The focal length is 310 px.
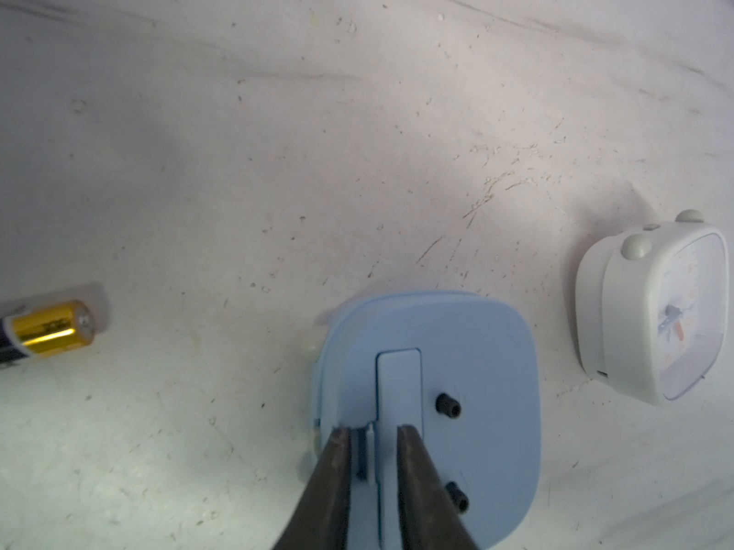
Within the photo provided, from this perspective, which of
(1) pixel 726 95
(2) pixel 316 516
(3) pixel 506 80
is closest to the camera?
(2) pixel 316 516

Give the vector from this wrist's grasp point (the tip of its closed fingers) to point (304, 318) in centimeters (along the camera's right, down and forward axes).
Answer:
(-2.8, -3.2, 3.4)

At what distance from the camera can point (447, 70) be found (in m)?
0.16

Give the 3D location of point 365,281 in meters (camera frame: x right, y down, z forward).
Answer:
(0.000, 0.002, 0.141)

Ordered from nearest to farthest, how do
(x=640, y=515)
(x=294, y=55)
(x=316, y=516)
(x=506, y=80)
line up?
(x=316, y=516) < (x=294, y=55) < (x=506, y=80) < (x=640, y=515)

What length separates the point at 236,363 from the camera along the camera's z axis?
12.1 cm

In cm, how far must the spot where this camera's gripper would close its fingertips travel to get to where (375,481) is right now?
1.1

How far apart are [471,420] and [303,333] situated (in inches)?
2.83

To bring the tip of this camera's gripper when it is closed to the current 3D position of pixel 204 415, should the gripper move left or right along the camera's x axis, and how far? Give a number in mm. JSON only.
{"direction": "left", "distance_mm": 62}

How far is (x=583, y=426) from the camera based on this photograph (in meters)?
0.20

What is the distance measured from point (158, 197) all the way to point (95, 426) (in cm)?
7.4

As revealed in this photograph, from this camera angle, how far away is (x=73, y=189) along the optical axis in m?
0.10

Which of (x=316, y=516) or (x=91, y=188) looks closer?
(x=316, y=516)

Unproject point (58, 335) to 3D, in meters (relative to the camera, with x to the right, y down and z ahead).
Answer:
(-0.089, 0.016, 0.091)

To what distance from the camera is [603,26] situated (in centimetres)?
21.6

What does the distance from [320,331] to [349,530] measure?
0.06 m

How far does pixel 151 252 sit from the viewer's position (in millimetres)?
111

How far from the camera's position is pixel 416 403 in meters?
0.10

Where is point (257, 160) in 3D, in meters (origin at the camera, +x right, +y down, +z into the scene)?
(-0.044, -0.043, 0.124)

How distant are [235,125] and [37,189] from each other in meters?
0.07

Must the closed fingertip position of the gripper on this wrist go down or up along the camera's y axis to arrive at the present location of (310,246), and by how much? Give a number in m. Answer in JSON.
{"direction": "up", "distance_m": 0.060}

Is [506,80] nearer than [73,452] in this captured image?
No

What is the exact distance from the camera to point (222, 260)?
11.9 centimetres

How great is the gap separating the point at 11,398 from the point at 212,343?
56 mm

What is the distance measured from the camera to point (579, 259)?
0.651 ft

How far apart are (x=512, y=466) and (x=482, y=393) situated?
0.03 metres

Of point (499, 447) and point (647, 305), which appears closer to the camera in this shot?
point (499, 447)
